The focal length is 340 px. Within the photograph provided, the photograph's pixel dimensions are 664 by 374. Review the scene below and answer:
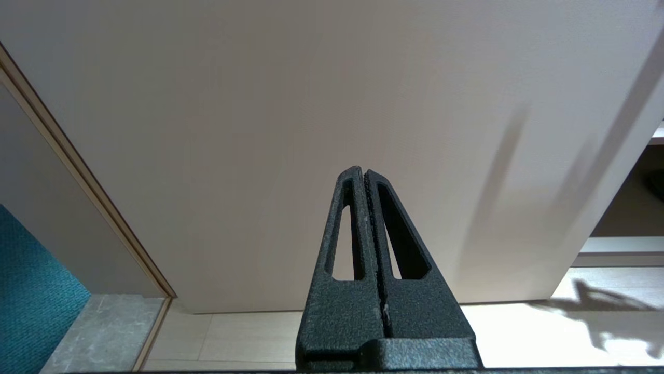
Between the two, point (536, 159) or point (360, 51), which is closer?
point (360, 51)

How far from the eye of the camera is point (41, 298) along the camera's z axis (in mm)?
1041

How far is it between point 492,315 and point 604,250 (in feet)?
1.19

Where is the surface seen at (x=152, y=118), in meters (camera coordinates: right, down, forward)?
(-0.290, -0.121, 0.529)

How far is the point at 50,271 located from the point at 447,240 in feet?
4.06

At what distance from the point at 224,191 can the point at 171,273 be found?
319 millimetres

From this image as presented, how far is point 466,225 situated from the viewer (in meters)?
0.67

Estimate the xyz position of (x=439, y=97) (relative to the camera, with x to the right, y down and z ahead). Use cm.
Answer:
(14.9, -14.2, 49.5)

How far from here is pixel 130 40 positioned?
45.2 cm

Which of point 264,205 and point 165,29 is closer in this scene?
point 165,29

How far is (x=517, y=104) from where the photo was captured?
49.8 centimetres

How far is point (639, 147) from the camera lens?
54.3cm

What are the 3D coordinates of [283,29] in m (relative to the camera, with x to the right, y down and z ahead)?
(-0.069, -0.215, 0.438)

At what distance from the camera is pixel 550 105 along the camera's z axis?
497 millimetres

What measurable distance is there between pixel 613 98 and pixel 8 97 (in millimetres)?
922

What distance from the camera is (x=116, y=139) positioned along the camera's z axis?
1.832 feet

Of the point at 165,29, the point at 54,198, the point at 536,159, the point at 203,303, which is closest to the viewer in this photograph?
the point at 165,29

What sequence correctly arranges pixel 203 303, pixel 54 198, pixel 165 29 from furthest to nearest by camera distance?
1. pixel 203 303
2. pixel 54 198
3. pixel 165 29

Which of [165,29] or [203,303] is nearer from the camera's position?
[165,29]

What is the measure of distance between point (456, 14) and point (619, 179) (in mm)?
424

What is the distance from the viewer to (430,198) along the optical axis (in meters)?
0.62

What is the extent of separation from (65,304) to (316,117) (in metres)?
1.04

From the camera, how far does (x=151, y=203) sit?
0.65 metres
